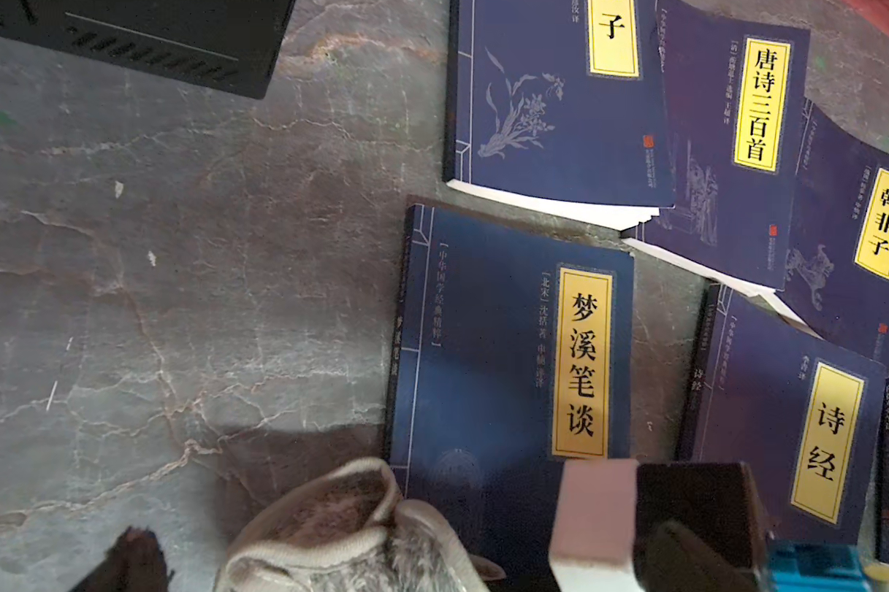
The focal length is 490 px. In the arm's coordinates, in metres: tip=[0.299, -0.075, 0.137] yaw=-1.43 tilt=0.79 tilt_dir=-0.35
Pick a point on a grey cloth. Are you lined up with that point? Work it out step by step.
Grey cloth: pixel (350, 566)
Going straight down, the gripper lands at: (280, 460)
Error right in the picture ≈ 0.017 m
Error up in the picture ≈ -0.029 m
Picture right, in the arm's axes = (cos(yaw), sin(yaw)) = (cos(-1.43), sin(-1.43)) = (0.140, -0.990)
Picture up, in the arm's axes = (-sin(yaw), cos(yaw)) = (0.990, 0.140)
Move = error right * picture right + error up * picture up = 0.017 * (0.140, -0.990) + (-0.029) * (0.990, 0.140) = (-0.026, -0.021) m
New position = tip + move = (0.299, -0.075) + (-0.026, -0.021) = (0.273, -0.096) m
Distance to move = sqrt((-0.026)^2 + (-0.021)^2) = 0.033 m
Lined up (within 0.02 m)? 0.033 >= 0.02, so no
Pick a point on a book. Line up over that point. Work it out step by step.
Book: pixel (510, 369)
Going straight down, the gripper lands at: (280, 460)
Error right in the picture ≈ 0.113 m
Error up in the picture ≈ 0.035 m
Picture right, in the arm's axes = (cos(yaw), sin(yaw)) = (cos(-1.43), sin(-1.43)) = (0.140, -0.990)
Picture up, in the arm's axes = (-sin(yaw), cos(yaw)) = (0.990, 0.140)
Move = error right * picture right + error up * picture up = 0.113 * (0.140, -0.990) + 0.035 * (0.990, 0.140) = (0.050, -0.107) m
New position = tip + move = (0.299, -0.075) + (0.050, -0.107) = (0.349, -0.182) m
Distance to move = sqrt(0.050^2 + (-0.107)^2) = 0.118 m
Lined up already (within 0.02 m)? 0.118 >= 0.02, so no
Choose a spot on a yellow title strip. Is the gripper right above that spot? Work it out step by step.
Yellow title strip: pixel (584, 361)
Going straight down, the gripper lands at: (280, 460)
Error right in the picture ≈ 0.162 m
Error up in the picture ≈ 0.041 m
Picture right, in the arm's axes = (cos(yaw), sin(yaw)) = (cos(-1.43), sin(-1.43)) = (0.140, -0.990)
Picture up, in the arm's axes = (-sin(yaw), cos(yaw)) = (0.990, 0.140)
Move = error right * picture right + error up * picture up = 0.162 * (0.140, -0.990) + 0.041 * (0.990, 0.140) = (0.063, -0.155) m
New position = tip + move = (0.299, -0.075) + (0.063, -0.155) = (0.362, -0.230) m
Distance to move = sqrt(0.063^2 + (-0.155)^2) = 0.167 m
Lined up (within 0.02 m)? 0.167 >= 0.02, so no
